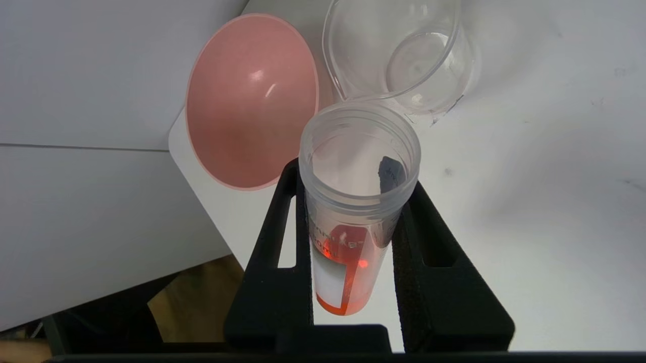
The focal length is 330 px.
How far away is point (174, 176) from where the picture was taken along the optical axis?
1.729ft

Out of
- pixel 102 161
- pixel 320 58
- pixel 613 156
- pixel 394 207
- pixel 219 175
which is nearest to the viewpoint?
pixel 394 207

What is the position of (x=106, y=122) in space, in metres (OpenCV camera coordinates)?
(-0.244, -0.065, 0.370)

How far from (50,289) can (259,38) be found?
21.25 inches

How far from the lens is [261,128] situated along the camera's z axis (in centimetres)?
35.3

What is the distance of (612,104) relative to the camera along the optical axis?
8.56 inches

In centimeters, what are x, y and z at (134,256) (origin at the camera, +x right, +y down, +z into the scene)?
(-35.8, 14.9, 62.4)

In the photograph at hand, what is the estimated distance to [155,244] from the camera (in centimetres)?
64.9

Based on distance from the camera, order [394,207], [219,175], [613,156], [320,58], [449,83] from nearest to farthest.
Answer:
1. [394,207]
2. [613,156]
3. [449,83]
4. [219,175]
5. [320,58]

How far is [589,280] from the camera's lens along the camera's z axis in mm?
227

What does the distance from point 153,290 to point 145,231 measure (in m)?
0.47

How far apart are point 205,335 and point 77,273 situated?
1288 millimetres

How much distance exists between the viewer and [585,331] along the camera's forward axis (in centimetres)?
23.0

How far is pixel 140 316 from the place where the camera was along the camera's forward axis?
3.386ft

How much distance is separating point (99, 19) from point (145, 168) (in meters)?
0.23

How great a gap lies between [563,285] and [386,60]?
225mm

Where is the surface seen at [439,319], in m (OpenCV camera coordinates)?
(0.024, 0.029, 0.065)

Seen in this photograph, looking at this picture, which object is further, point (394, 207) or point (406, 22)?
point (406, 22)

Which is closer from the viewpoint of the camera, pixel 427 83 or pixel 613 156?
pixel 613 156

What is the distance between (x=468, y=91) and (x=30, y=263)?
0.59 m

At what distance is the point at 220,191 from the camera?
40.4 cm

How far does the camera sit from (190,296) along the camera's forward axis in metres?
1.71

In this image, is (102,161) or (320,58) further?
(102,161)
